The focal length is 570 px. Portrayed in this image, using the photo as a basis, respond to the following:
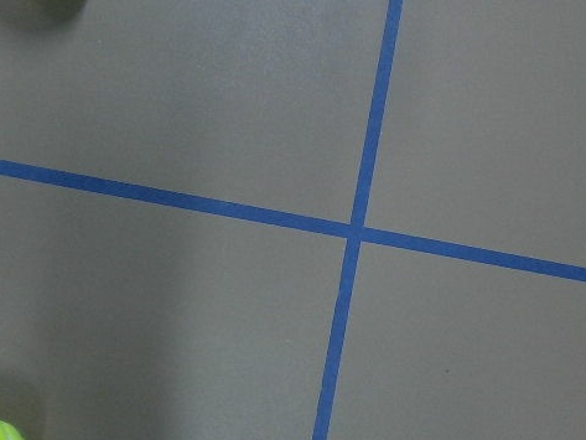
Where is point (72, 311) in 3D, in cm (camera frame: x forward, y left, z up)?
(38.1, 14.6, -6.0)

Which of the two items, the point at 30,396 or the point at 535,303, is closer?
the point at 30,396

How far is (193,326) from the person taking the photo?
389 millimetres

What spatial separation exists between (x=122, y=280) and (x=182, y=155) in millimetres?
93

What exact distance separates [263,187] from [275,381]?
5.18 inches

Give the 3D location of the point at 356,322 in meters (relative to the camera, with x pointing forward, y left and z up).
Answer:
(0.400, -0.044, -0.071)

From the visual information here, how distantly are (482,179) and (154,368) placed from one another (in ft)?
0.859

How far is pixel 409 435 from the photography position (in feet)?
1.319

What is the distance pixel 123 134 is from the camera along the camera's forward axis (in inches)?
15.16

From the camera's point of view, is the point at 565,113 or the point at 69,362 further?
the point at 565,113

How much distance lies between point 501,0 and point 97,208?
0.321 metres

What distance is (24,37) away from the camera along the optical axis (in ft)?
1.245

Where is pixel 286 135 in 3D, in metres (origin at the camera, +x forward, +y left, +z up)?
(0.395, 0.004, 0.058)

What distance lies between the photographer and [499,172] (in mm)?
410

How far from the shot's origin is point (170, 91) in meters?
0.388

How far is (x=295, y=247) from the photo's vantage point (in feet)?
1.298

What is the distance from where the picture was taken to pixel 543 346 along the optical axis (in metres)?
0.413

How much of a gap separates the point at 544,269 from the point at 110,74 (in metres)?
0.333

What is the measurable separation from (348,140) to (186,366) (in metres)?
0.189

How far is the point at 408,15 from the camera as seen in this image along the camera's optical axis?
1.326 feet
